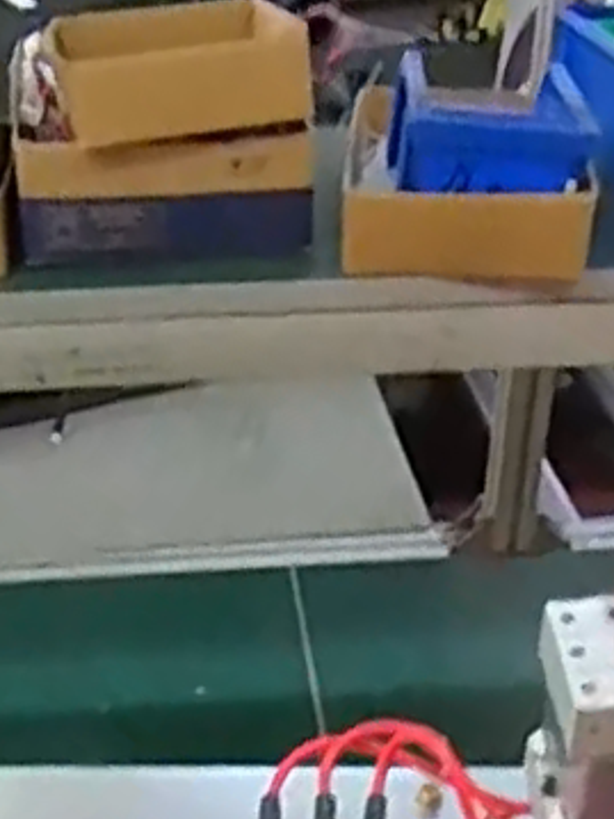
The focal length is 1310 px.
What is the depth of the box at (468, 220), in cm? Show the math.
Opposite edges: (341, 187), (598, 187)
Real size ≈ 14.8 cm
Apparent size = 598 - 341 = 257 px
Depth = focal length · real size / apparent size = 1310 · 14.8 / 257 = 75.4 cm
